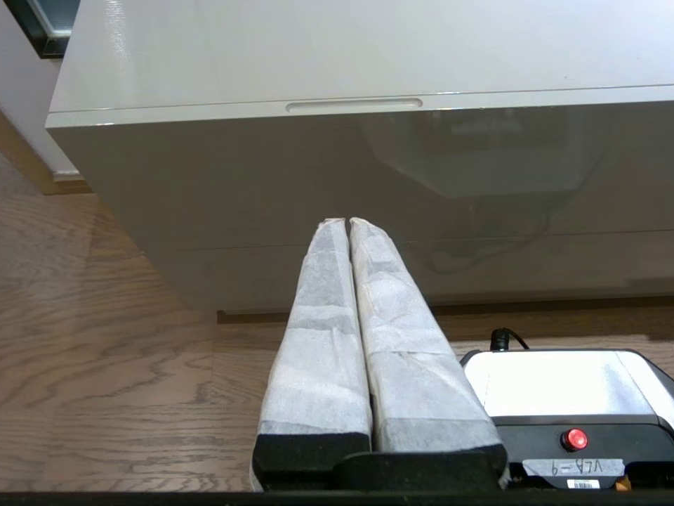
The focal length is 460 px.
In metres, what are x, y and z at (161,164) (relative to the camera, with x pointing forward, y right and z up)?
(0.443, -0.176, 0.088)

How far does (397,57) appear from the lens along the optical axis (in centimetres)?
43.6

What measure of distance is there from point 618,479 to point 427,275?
0.365m

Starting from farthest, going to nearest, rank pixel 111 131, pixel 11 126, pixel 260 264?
pixel 11 126, pixel 260 264, pixel 111 131

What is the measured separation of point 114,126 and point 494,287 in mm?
667

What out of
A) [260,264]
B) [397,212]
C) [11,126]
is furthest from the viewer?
[11,126]

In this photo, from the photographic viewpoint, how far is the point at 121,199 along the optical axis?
0.490m

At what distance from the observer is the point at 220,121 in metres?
0.398

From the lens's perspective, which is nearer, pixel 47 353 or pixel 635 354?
pixel 635 354

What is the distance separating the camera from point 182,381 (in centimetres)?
86.3

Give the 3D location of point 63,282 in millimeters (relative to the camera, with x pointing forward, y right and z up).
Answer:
(943, -595, -63)

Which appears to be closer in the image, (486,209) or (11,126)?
(486,209)

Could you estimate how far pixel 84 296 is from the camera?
931mm

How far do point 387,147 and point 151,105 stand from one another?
22.3 centimetres

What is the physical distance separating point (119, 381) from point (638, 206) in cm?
90.0

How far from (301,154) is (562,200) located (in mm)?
327

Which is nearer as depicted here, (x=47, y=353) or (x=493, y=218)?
(x=493, y=218)

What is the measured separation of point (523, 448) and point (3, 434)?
90.7 centimetres

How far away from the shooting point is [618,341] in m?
0.930

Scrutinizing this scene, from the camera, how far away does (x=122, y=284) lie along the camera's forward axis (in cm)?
94.5

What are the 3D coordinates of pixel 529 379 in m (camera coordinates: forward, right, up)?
(0.653, 0.268, -0.178)

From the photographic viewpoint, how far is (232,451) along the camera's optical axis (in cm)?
81.4

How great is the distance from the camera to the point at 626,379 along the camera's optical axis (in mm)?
656
